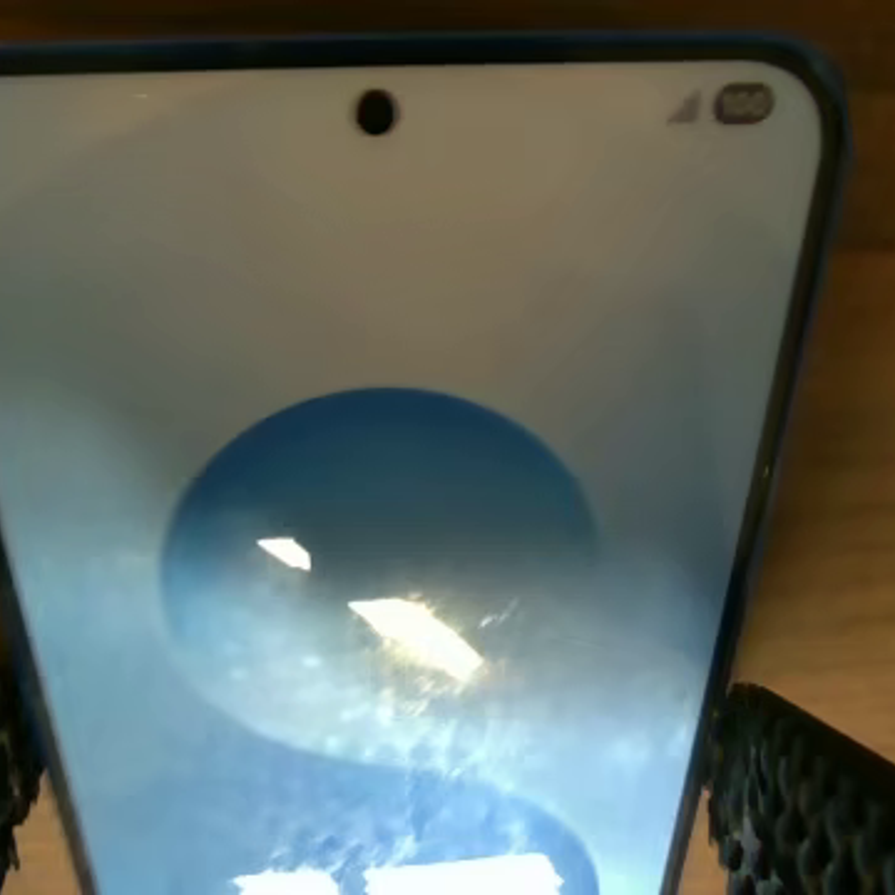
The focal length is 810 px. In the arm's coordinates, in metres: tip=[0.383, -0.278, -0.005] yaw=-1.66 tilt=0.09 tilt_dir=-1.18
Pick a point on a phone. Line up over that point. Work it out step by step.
Phone: at (369, 289)
Spot straight below the gripper: (362, 734)
Gap right in the picture ≈ 0.000 m
Gap up in the picture ≈ 0.054 m
Picture right, in the arm's axes = (cos(yaw), sin(yaw)) = (cos(-1.66), sin(-1.66)) = (-0.089, -0.996)
Picture up, in the arm's axes = (-sin(yaw), cos(yaw)) = (0.996, -0.089)
Move = gap right × picture right + gap up × picture up = 0.000 × (-0.089, -0.996) + 0.054 × (0.996, -0.089) = (0.054, -0.005) m
Target = tip + move = (0.383, -0.278) + (0.054, -0.005) = (0.437, -0.283) m
Length of the move = √(0.054² + (-0.005)²) = 0.054 m
Lined up before the move (within 0.02 m)? 0.054 ≥ 0.02, so no
